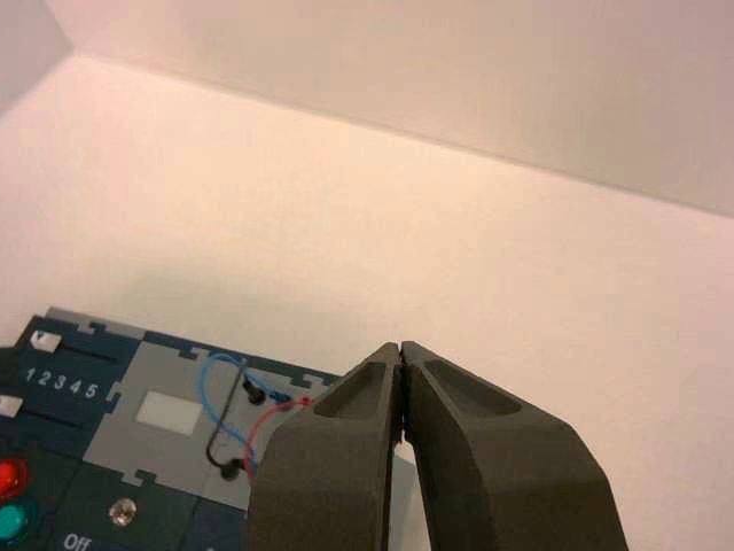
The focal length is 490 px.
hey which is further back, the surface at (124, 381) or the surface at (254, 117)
the surface at (254, 117)
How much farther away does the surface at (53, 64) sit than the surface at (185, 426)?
39.5 cm
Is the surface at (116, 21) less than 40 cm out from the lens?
no
